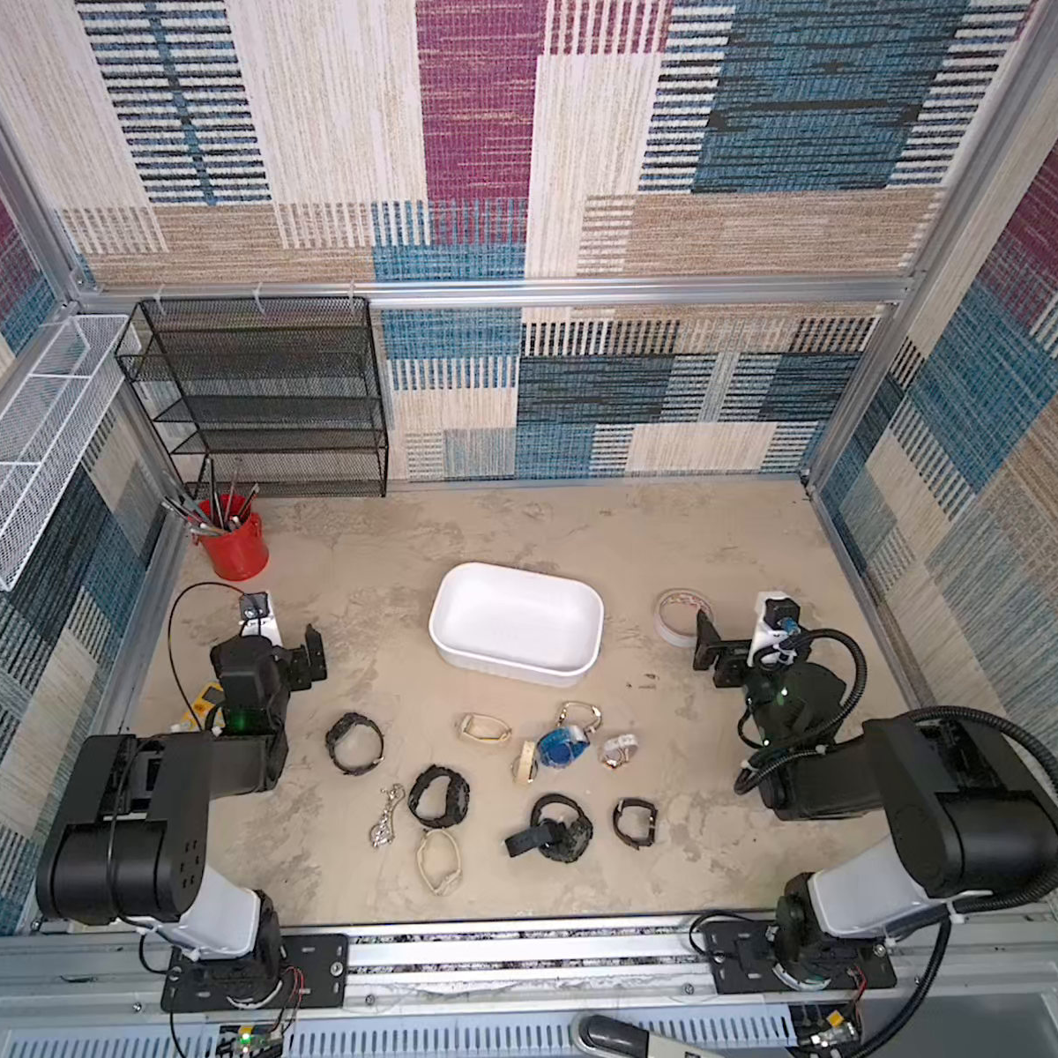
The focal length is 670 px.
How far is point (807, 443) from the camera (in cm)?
122.1
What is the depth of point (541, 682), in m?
0.957
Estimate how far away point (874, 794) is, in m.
0.573
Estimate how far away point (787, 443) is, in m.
1.220
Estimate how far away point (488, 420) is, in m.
1.165
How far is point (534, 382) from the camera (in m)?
1.115
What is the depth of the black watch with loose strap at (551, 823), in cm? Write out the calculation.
Opposite edges: (546, 855), (556, 791)
True span ≈ 8.1 cm
Span in pixels = sqrt((556 - 546)^2 + (855 - 791)^2) = 65 px
Depth = focal length * true span / span in pixels = 670 * 8.1 / 65 = 83.5 cm
